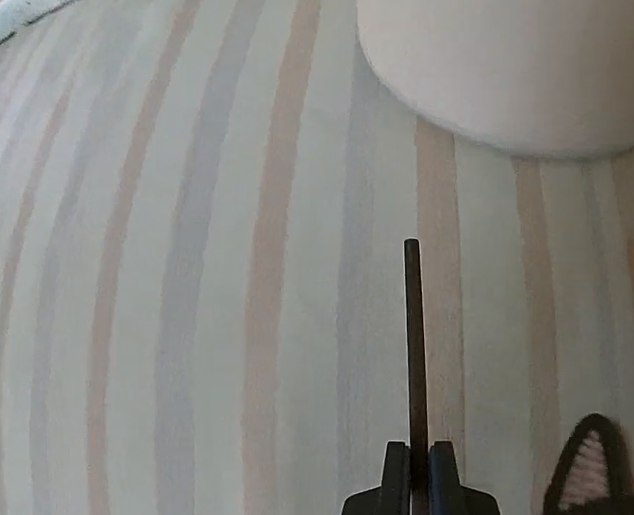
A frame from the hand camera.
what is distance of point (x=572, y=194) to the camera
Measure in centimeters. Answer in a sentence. Point (x=572, y=194) appears at a camera distance of 14.8 cm.
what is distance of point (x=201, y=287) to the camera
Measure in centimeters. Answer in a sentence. Point (x=201, y=287) appears at a camera distance of 16.4 cm.
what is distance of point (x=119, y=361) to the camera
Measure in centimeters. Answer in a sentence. Point (x=119, y=361) appears at a camera distance of 16.2 cm.
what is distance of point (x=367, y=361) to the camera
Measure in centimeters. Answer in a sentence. Point (x=367, y=361) appears at a camera distance of 14.3 cm.
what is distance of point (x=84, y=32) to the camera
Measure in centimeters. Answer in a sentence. Point (x=84, y=32) appears at a camera distance of 25.3 cm.
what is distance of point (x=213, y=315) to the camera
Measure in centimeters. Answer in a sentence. Point (x=213, y=315) appears at a camera distance of 15.9 cm.
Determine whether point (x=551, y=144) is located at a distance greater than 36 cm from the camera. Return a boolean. false
